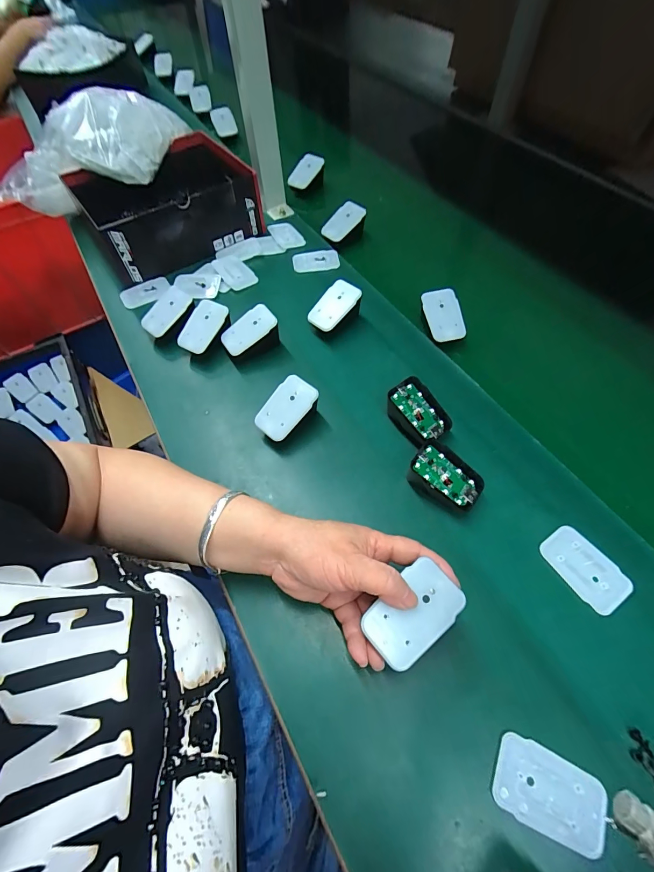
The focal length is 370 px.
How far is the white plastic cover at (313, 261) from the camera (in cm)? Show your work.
Opposite edges: (292, 264), (339, 258)
Physical span ≈ 7.2 cm
Span in the image = sqrt((339 - 292)^2 + (264 - 258)^2) = 47 px
Depth = focal length * physical span / span in the image = 370 * 7.2 / 47 = 56.7 cm
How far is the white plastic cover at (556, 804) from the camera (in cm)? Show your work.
Opposite edges: (495, 764), (606, 826)
Physical span ≈ 8.8 cm
Span in the image = sqrt((606 - 495)^2 + (826 - 764)^2) = 127 px
Depth = focal length * physical span / span in the image = 370 * 8.8 / 127 = 25.6 cm
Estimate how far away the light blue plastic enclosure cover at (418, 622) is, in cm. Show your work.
Opposite edges: (448, 577), (375, 650)
Physical span ≈ 7.1 cm
Span in the image = sqrt((448 - 375)^2 + (650 - 577)^2) = 103 px
Depth = focal length * physical span / span in the image = 370 * 7.1 / 103 = 25.5 cm
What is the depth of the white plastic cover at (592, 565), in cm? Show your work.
Opposite edges: (550, 534), (621, 604)
Physical span ≈ 8.9 cm
Span in the image = sqrt((621 - 550)^2 + (604 - 534)^2) = 100 px
Depth = focal length * physical span / span in the image = 370 * 8.9 / 100 = 32.9 cm
